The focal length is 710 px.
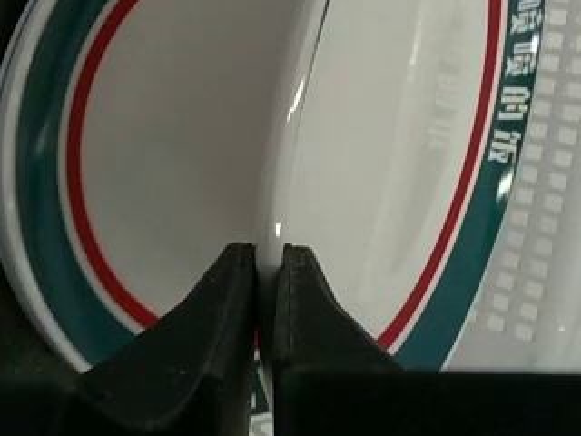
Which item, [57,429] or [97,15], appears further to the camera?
[97,15]

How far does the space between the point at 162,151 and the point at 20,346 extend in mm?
75

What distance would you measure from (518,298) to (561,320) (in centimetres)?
2.1

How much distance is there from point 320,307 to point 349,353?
0.017 m

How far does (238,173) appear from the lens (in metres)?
0.241

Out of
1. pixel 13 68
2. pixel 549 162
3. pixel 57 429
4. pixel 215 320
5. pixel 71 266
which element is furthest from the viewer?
pixel 549 162

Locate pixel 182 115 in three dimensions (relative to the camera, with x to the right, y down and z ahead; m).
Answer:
(-0.034, -0.033, 0.224)

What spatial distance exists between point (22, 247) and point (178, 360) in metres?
0.129

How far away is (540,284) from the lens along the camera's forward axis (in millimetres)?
324

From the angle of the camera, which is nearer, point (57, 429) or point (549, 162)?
point (57, 429)

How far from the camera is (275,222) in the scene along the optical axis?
14.4 cm

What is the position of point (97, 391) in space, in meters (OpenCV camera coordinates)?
(-0.020, 0.018, 0.074)

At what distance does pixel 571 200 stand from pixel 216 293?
245 millimetres

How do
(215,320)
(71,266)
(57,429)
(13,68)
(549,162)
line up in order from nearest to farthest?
(57,429)
(215,320)
(13,68)
(71,266)
(549,162)

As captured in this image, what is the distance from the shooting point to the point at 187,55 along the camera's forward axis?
0.723 feet

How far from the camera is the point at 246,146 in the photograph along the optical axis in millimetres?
239

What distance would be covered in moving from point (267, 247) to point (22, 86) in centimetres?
9.6

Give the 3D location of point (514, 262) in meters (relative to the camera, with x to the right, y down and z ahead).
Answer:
(0.104, 0.020, 0.330)

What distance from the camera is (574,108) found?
31.0 centimetres

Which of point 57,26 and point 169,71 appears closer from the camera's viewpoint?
point 57,26

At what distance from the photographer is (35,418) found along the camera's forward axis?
33 mm

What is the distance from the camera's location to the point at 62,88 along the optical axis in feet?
0.651

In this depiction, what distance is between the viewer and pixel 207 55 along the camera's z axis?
224mm
